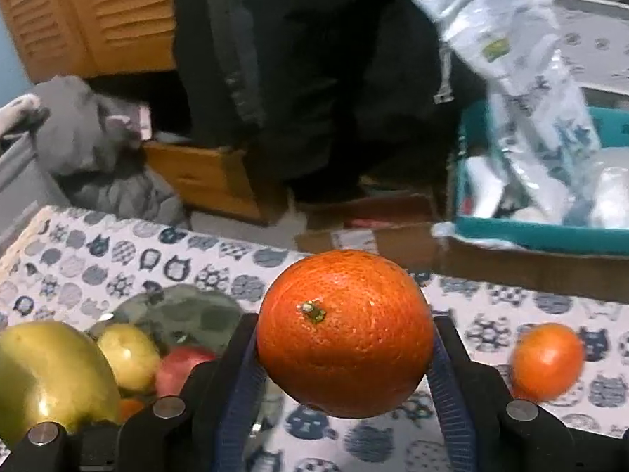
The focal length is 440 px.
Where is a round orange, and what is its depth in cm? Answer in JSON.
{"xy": [345, 327], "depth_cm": 9.4}
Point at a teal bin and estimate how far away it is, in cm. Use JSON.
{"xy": [618, 126], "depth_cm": 62.0}
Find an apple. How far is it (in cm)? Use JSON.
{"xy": [177, 365], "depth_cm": 33.8}
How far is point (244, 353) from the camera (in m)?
0.096
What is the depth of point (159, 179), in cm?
104.3
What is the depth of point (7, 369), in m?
0.129
